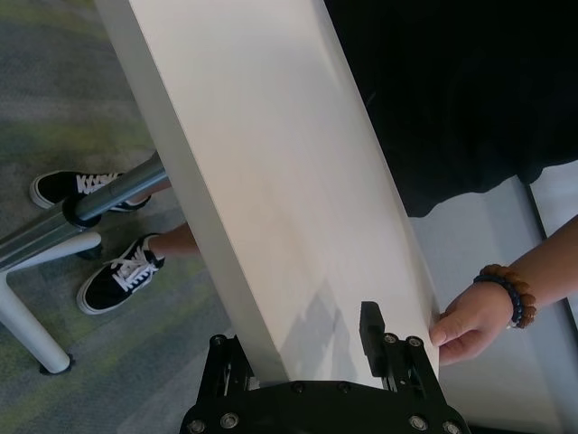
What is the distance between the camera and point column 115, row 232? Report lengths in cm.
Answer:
98.1 centimeters
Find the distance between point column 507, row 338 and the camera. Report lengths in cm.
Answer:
129.5 centimeters
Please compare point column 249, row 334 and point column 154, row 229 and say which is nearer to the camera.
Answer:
point column 249, row 334
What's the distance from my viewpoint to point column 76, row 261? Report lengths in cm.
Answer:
87.2 centimeters
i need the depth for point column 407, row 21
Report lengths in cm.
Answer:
44.5 centimeters
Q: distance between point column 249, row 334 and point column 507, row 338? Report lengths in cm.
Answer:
147.3 centimeters
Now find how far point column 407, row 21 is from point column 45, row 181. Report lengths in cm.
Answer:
82.9 centimeters
